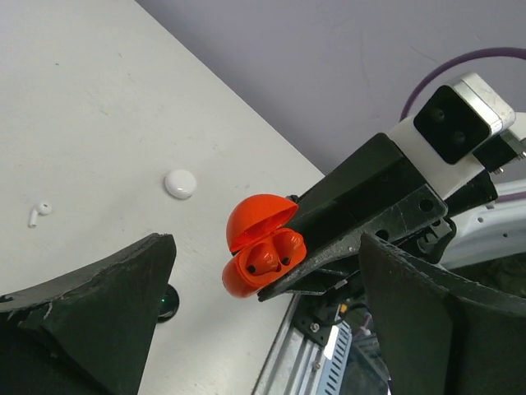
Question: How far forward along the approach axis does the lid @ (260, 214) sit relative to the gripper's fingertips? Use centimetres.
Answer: 1.1 cm

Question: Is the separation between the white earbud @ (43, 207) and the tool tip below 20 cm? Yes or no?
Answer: no

